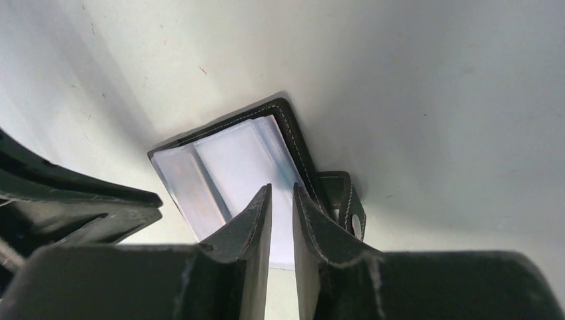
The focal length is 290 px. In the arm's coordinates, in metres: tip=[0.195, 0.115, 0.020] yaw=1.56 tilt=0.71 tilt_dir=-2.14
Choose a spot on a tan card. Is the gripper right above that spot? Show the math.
Tan card: pixel (193, 191)
Where the gripper would land: (286, 188)
Gap right in the image ≈ -0.082 m
Gap up in the image ≈ -0.036 m
Image right, in the arm's axes = (cos(yaw), sin(yaw)) = (cos(1.56), sin(1.56)) = (0.011, 1.000)
Image up, in the arm's axes = (-sin(yaw), cos(yaw)) = (-1.000, 0.011)
Move = gap right * image right + gap up * image up = -0.082 * (0.011, 1.000) + (-0.036) * (-1.000, 0.011) = (0.035, -0.082) m
New position = tip + move = (0.195, 0.115) + (0.035, -0.082) = (0.230, 0.033) m
Distance to move = sqrt(0.035^2 + (-0.082)^2) = 0.089 m
Lined up (within 0.02 m)? 0.089 >= 0.02, so no
